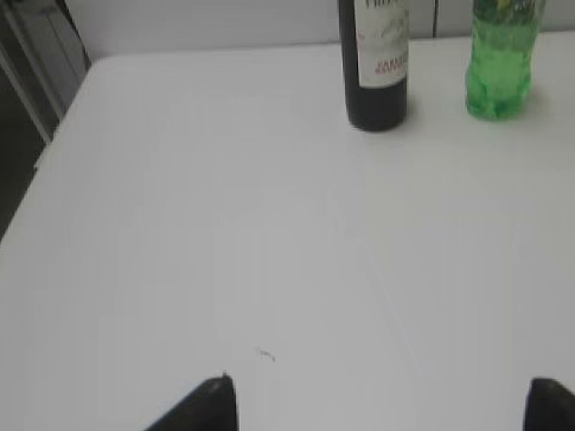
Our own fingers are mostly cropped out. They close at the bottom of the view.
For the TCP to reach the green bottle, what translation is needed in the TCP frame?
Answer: Right: 4.2 inches; up: 3.6 inches; forward: 16.3 inches.
